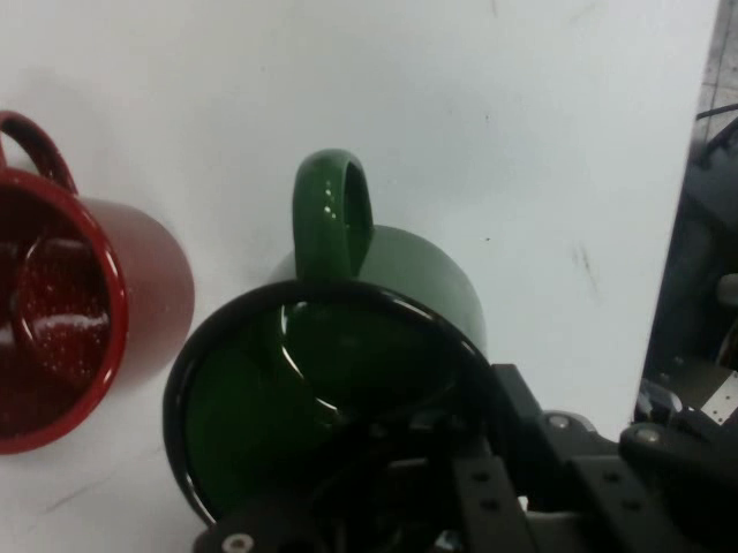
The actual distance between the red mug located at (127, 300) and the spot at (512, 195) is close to 0.174 m.
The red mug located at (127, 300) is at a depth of 0.244 m.
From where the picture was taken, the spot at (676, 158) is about 0.314 m away.
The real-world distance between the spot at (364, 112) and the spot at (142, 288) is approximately 0.132 m.
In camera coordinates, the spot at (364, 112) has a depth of 0.324 m.
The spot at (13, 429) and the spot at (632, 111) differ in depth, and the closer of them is the spot at (13, 429).
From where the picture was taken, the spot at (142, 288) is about 0.261 m away.
